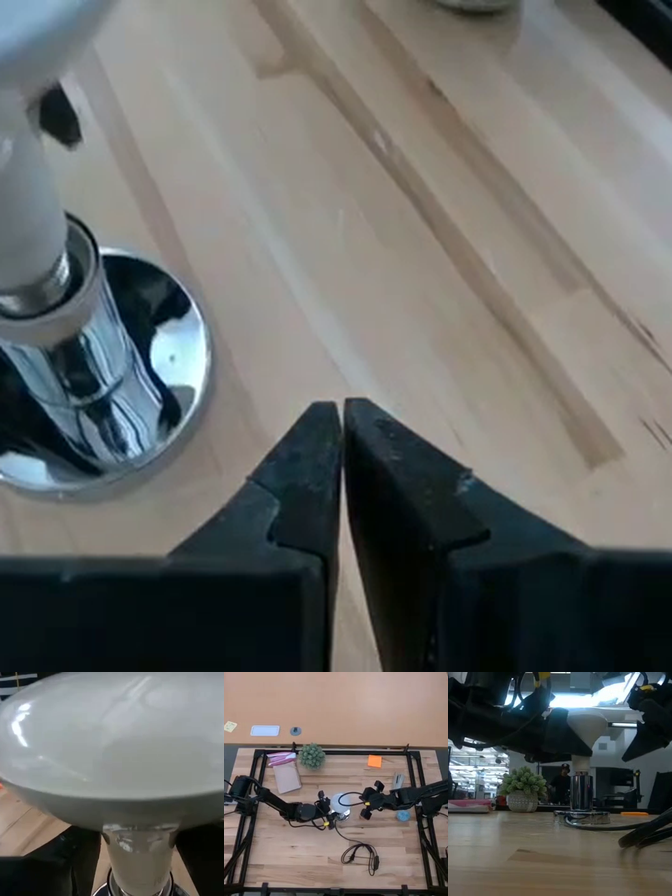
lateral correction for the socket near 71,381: Left.
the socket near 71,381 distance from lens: 8 inches.
